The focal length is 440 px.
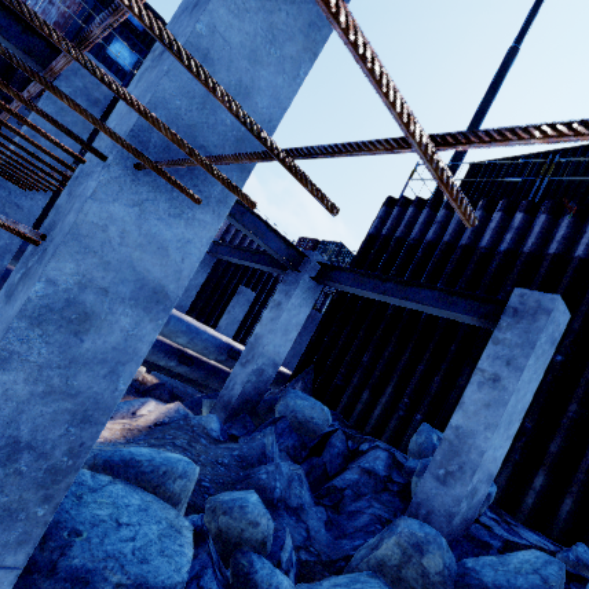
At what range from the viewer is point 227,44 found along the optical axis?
241 cm

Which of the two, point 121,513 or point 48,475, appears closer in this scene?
point 48,475

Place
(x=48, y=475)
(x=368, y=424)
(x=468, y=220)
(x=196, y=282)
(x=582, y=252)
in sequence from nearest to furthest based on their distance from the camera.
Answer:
(x=468, y=220) → (x=48, y=475) → (x=582, y=252) → (x=368, y=424) → (x=196, y=282)

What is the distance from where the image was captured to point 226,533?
3.60m

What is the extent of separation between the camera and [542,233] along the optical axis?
29.0 feet

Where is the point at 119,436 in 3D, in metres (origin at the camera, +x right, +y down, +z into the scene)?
(-2.64, 2.20, 6.73)

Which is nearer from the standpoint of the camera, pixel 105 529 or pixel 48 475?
pixel 48 475

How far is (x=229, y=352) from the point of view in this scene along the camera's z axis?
35.7 ft

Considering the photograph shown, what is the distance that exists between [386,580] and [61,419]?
3596 mm

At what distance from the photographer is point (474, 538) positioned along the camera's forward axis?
16.9 feet

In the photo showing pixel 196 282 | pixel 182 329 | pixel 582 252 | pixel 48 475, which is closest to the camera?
pixel 48 475

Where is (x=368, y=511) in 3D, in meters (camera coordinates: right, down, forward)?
(0.99, 2.92, 5.55)

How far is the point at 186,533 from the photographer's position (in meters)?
2.98

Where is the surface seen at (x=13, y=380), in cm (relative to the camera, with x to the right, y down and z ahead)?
(-126, 40, 207)

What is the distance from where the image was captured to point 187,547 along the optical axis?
2.84 m

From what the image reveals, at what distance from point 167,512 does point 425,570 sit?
2.60 m

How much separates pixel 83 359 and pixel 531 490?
7123mm

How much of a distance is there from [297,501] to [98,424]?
391 cm

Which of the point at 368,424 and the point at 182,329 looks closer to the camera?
the point at 368,424

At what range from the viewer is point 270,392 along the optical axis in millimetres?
11919

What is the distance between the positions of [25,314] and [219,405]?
740 cm

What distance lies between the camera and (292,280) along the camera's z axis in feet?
31.2

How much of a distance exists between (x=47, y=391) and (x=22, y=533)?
74cm
